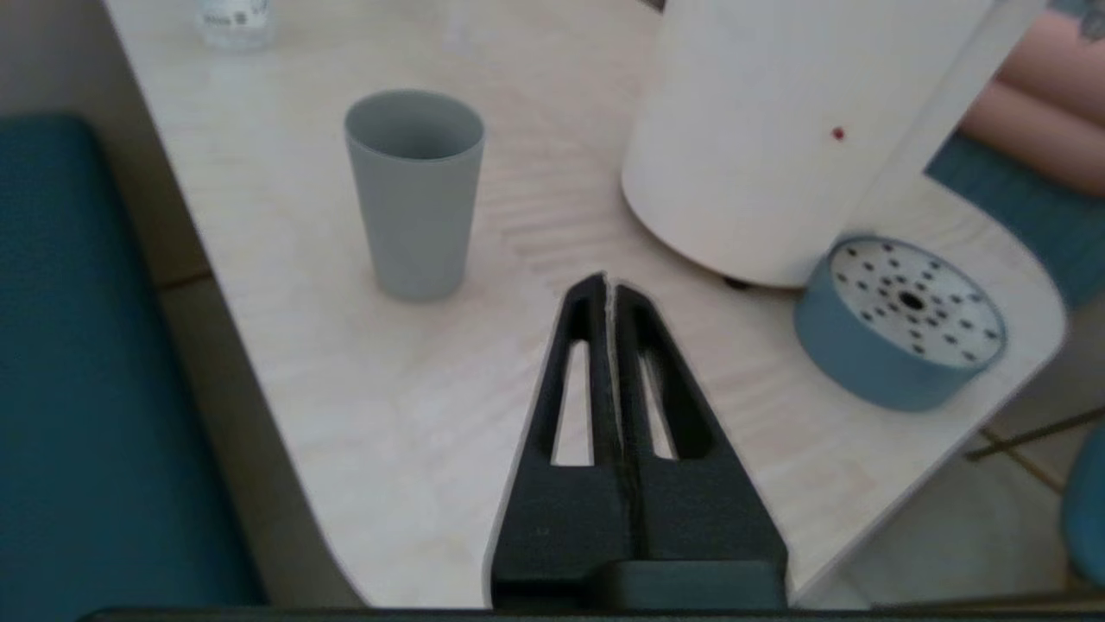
The estimated width of the cup is 6.7cm.
In the real world, the longest dimension of the cup is about 12.9cm.
Relative to the camera, the cup sits at a depth of 31.1cm.
